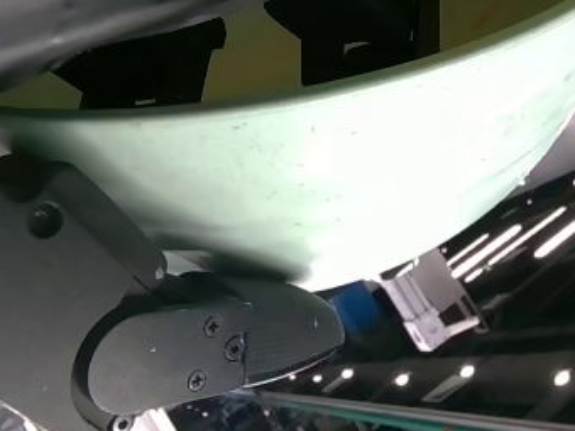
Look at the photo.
Comparing pixel (2,261) and pixel (208,320), the smaller distance from the camera belongs to pixel (2,261).
From the lens, pixel (125,311) is about 4.2 in away.
Pixel (509,374) has a depth from the camera of 205.3 in.
By my estimate, pixel (528,398) is 198.7 in from the camera.
Checking pixel (562,308) against pixel (110,343), the farther from the camera turns out to be pixel (562,308).
